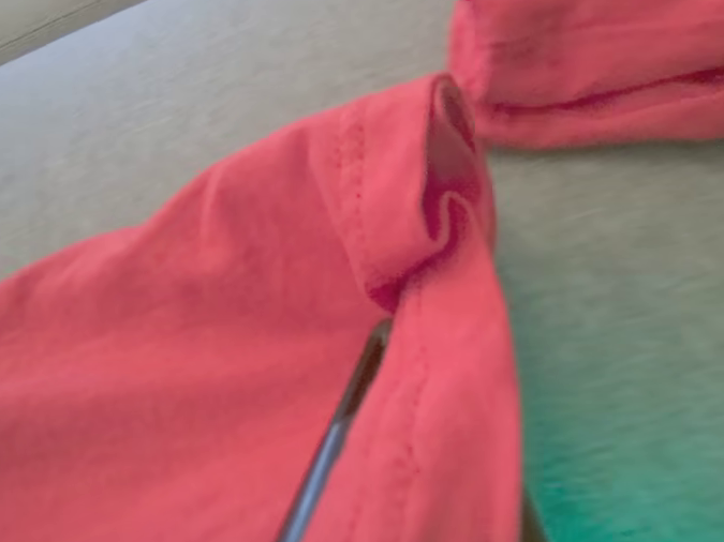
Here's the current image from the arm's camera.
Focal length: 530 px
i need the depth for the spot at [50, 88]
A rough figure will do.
Approximately 10 inches.
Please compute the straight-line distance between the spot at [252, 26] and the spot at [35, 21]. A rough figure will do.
Approximately 15 inches.
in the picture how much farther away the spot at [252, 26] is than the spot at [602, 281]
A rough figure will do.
Approximately 4 inches.
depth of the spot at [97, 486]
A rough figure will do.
Approximately 6 inches.
